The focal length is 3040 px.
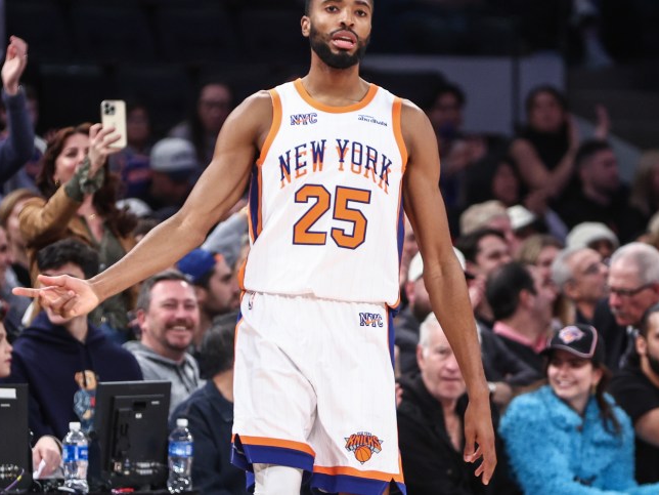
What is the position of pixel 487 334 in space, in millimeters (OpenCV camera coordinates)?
(797, 438, 15321)

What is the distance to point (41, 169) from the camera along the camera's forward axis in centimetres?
1483

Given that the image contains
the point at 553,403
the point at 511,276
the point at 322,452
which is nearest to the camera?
the point at 322,452

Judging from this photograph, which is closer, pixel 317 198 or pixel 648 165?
pixel 317 198

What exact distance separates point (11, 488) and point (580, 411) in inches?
150

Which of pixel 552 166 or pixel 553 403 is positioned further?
pixel 552 166

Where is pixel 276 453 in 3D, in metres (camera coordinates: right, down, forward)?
(-0.14, 0.53, 7.89)

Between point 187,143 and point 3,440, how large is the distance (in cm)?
910

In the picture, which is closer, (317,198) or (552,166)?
(317,198)

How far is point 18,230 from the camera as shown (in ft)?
52.8

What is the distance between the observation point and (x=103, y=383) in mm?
11244

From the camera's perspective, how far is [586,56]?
2570 centimetres

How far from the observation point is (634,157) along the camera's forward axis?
24.7 meters

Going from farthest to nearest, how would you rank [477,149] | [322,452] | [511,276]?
[477,149] → [511,276] → [322,452]

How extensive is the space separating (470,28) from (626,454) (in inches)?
440

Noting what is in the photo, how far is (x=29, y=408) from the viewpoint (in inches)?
494

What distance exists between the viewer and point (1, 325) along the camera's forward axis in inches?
493

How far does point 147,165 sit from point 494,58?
206 inches

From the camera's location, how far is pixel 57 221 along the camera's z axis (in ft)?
45.3

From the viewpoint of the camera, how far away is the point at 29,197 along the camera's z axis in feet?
54.3

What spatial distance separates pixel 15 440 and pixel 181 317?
3037 mm

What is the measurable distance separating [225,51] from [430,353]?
10469 mm

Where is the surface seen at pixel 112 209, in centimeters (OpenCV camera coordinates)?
(-107, -19, 1498)
